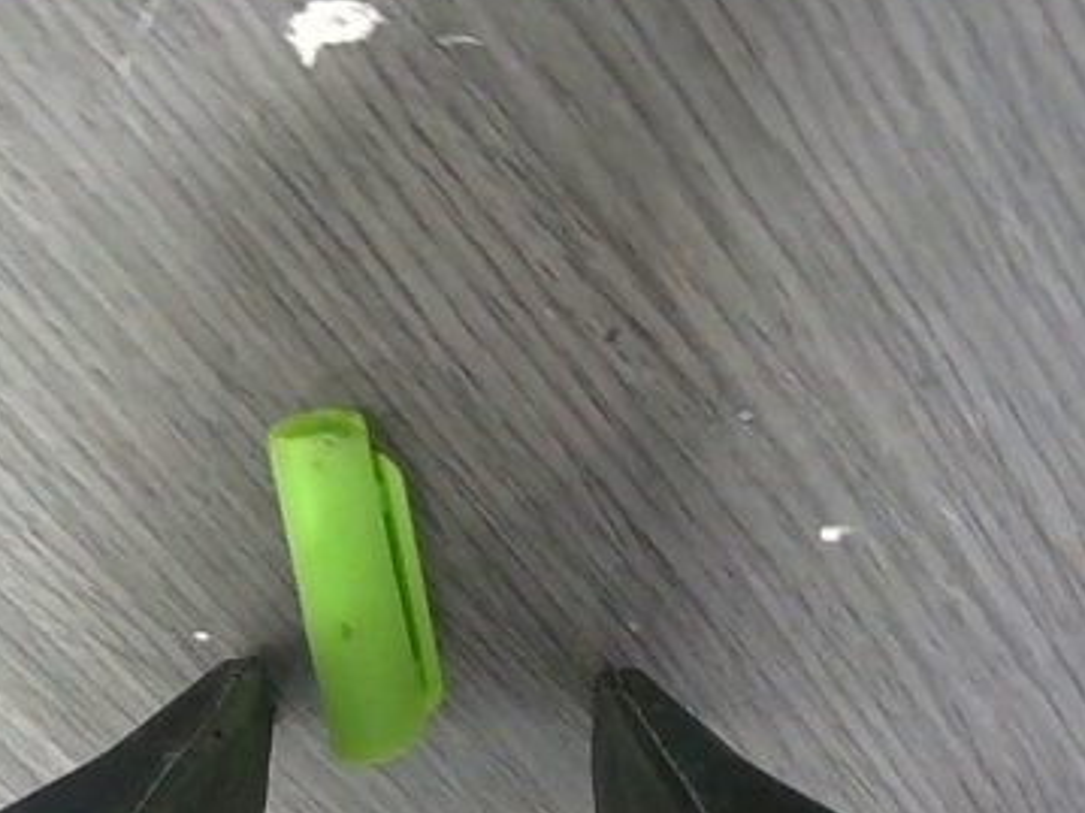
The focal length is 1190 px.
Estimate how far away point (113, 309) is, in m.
0.132
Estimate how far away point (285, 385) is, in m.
0.135
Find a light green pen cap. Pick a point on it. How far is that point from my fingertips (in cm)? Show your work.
Where the fingertips would meet: at (428, 691), depth ≈ 14.9 cm
Light green pen cap: at (346, 491), depth ≈ 13.1 cm
Forward = object depth - fingertip depth = 13.1 - 14.9 = -1.8 cm
Right of the fingertips ≈ -0.9 cm
Down from the fingertips ≈ -2.4 cm
Total distance = sqrt(forward^2 + right^2 + down^2) = sqrt((-1.8)^2 + (-0.9)^2 + (-2.4)^2) = 3.1 cm
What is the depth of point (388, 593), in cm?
13.7
